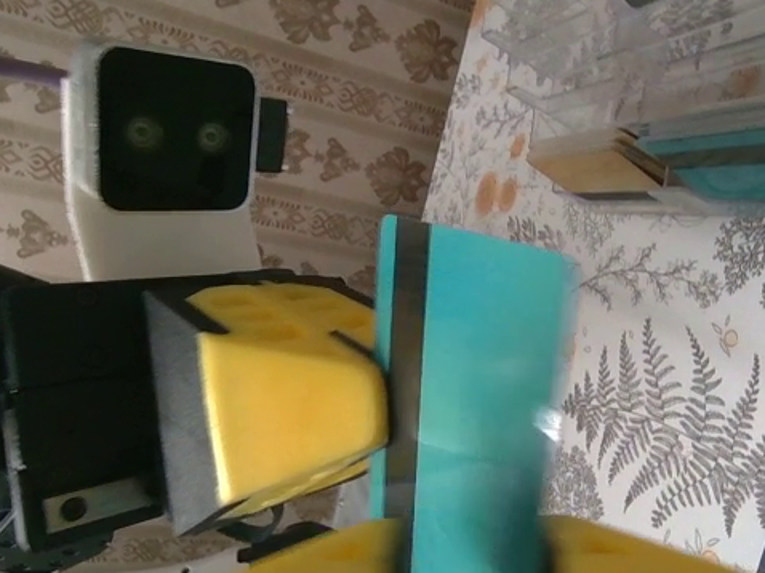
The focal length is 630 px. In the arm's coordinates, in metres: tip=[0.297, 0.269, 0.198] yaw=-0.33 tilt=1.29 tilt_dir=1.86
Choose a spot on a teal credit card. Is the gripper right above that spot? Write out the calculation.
Teal credit card: at (476, 308)
Where the gripper would land: (492, 545)
Error right in the image ≈ 0.016 m, ignoring height (the point only appears left of the landing spot because of the viewpoint)
Error up in the image ≈ 0.032 m
Image right, in the arm's axes = (cos(yaw), sin(yaw)) = (cos(-0.33), sin(-0.33)) = (0.946, -0.324)
Image up, in the arm's axes = (-sin(yaw), cos(yaw)) = (0.324, 0.946)
Move = error right · image right + error up · image up = 0.016 · (0.946, -0.324) + 0.032 · (0.324, 0.946) = (0.026, 0.025) m
Target = tip + move = (0.297, 0.269) + (0.026, 0.025) = (0.323, 0.294) m
Length of the move = √(0.026² + 0.025²) = 0.036 m
Lined up (within 0.02 m)? 0.036 ≥ 0.02, so no
